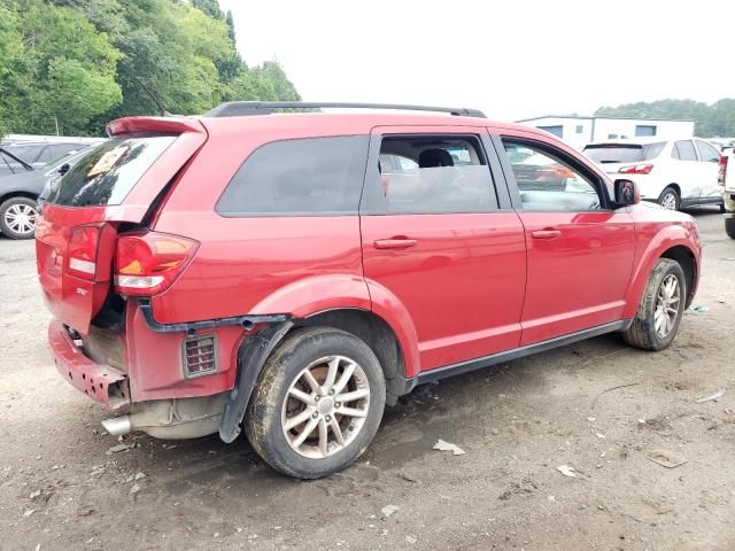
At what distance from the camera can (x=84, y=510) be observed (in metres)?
2.73

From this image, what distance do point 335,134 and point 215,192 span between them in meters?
0.75

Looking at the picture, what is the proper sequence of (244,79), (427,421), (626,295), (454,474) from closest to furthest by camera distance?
(454,474) → (427,421) → (626,295) → (244,79)

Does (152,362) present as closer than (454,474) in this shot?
Yes

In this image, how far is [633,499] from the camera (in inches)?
111

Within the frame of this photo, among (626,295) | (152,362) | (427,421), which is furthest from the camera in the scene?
(626,295)

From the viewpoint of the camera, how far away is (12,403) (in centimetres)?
385

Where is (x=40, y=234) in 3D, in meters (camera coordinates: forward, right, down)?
(3.10, -1.71, -0.21)

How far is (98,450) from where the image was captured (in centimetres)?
328

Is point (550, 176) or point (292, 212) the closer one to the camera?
point (292, 212)

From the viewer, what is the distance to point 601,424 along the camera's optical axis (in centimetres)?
360

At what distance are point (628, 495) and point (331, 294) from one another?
173 cm

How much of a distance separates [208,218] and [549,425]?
92.2 inches

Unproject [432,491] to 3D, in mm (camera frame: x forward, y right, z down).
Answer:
(2887, 316, 1053)

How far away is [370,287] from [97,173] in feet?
4.79

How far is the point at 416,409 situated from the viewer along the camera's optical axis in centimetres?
379

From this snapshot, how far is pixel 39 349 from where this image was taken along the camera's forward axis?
4.82 metres

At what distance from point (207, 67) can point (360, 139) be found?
63.2 m

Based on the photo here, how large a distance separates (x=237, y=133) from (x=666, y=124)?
48.1m

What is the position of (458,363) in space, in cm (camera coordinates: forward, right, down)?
(350, 54, 52)

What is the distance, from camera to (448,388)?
4113 millimetres

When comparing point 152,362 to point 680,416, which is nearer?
point 152,362

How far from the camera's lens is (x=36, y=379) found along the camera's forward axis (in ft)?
13.9
